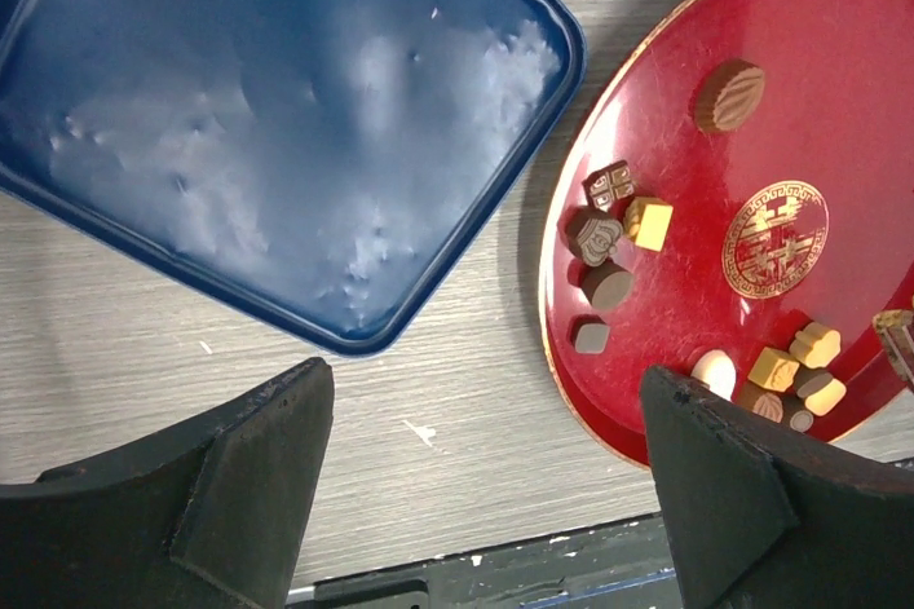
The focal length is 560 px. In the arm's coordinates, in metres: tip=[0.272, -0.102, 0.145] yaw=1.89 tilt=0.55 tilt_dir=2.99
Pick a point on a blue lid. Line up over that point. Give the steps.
Blue lid: at (282, 137)
Going straight down, the gripper lands at: (414, 239)
Offset right in the image: about -0.053 m
Offset up in the image: about 0.049 m
Image right, in the arm's axes = (cos(yaw), sin(yaw)) = (cos(1.89), sin(1.89)) = (-0.314, 0.949)
Image up, in the arm's axes = (-sin(yaw), cos(yaw)) = (-0.949, -0.314)
Move = offset right * image right + offset up * image up = -0.053 * (-0.314, 0.949) + 0.049 * (-0.949, -0.314) = (-0.030, -0.066) m
Goal = tip + move = (0.272, -0.102) + (-0.030, -0.066) = (0.242, -0.168) m
Distance to move = sqrt((-0.030)^2 + (-0.066)^2) = 0.072 m
Lined up before moving (within 0.02 m)? 0.072 >= 0.02, so no
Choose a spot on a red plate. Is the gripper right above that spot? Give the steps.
Red plate: at (899, 65)
Going straight down, the gripper lands at: (414, 239)
Offset right in the image: about 0.260 m
Offset up in the image: about 0.079 m
Image right, in the arm's axes = (cos(yaw), sin(yaw)) = (cos(1.89), sin(1.89)) = (-0.314, 0.949)
Image up, in the arm's axes = (-sin(yaw), cos(yaw)) = (-0.949, -0.314)
Move = offset right * image right + offset up * image up = 0.260 * (-0.314, 0.949) + 0.079 * (-0.949, -0.314) = (-0.157, 0.222) m
Goal = tip + move = (0.272, -0.102) + (-0.157, 0.222) = (0.115, 0.120) m
Distance to move = sqrt((-0.157)^2 + 0.222^2) = 0.272 m
Lined up (within 0.02 m)? 0.272 >= 0.02, so no
